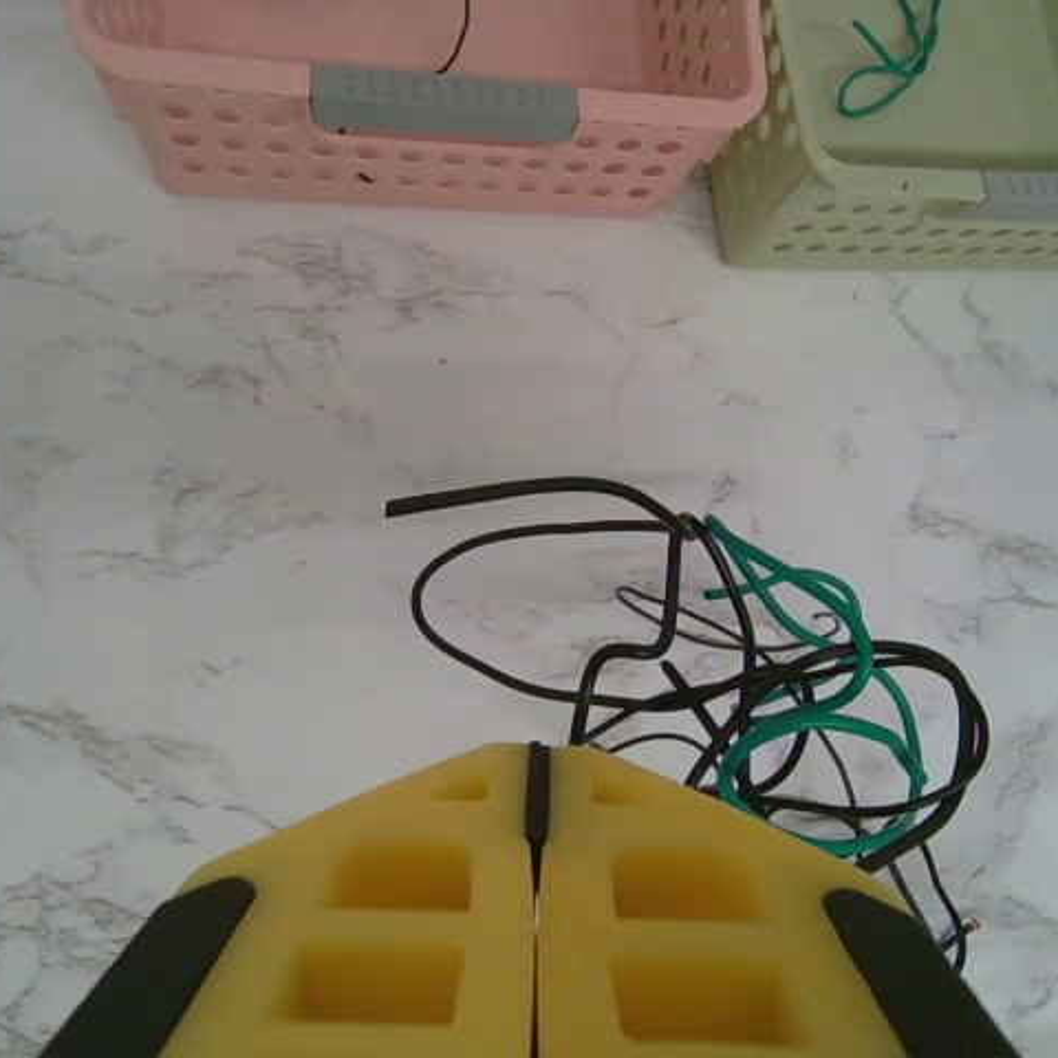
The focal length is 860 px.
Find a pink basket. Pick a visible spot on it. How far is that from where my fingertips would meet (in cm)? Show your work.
Where the fingertips would meet: pixel (541, 796), depth ≈ 9.5 cm
Pink basket: pixel (223, 76), depth ≈ 23.9 cm
Ahead = object depth − fingertip depth = 23.9 − 9.5 = 14.4 cm
Right of the fingertips ≈ -8.8 cm
Down from the fingertips ≈ -15.6 cm
Distance = √(ahead² + right² + down²) = √(14.4² + (-8.8)² + (-15.6)²) = 23.0 cm
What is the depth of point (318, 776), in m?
0.286
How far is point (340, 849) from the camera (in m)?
0.071
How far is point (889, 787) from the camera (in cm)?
32.6
